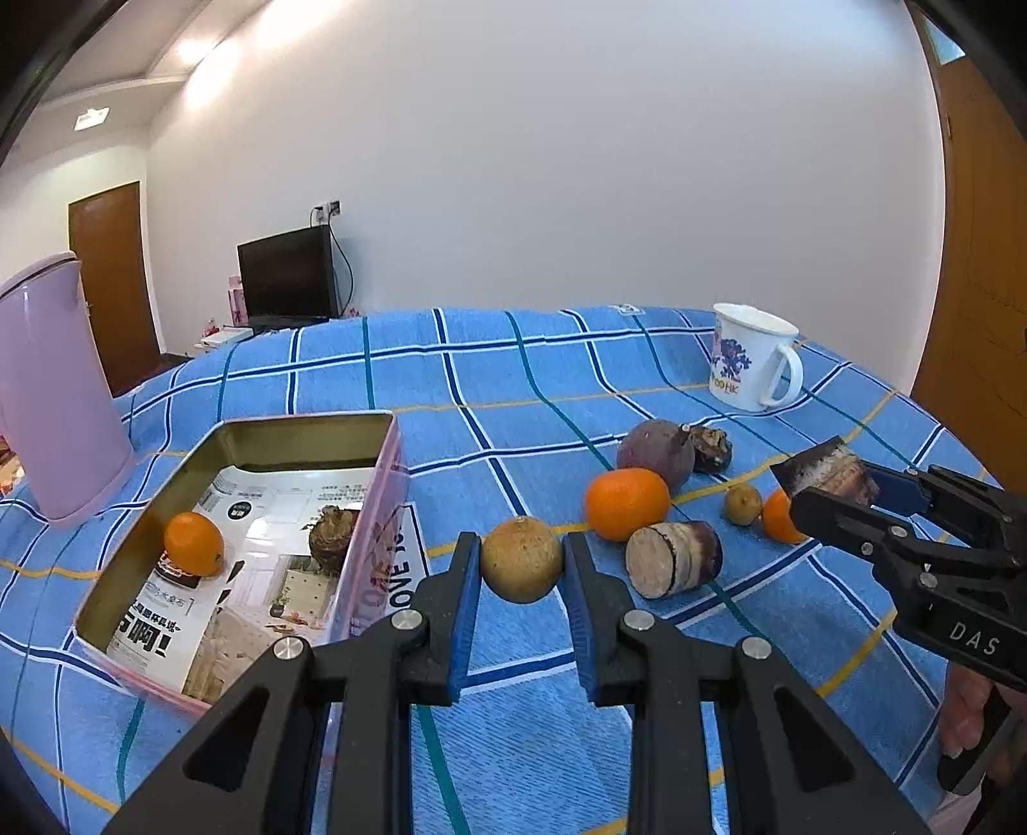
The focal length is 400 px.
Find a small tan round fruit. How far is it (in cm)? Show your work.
Position in the image: (522, 557)
Opposite edges: (492, 590), (551, 530)
Apparent span = √((551 − 492)² + (590 − 530)²) = 84 px
True span ≈ 2.4 cm
Distance = focal length × true span / apparent span = 400 × 2.4 / 84 = 11.4 cm
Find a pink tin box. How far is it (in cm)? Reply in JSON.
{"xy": [361, 442], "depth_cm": 25.3}
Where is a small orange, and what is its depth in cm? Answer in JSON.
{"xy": [626, 500], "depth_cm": 19.8}
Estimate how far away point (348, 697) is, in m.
0.05
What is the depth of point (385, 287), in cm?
157.6
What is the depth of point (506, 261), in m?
1.34
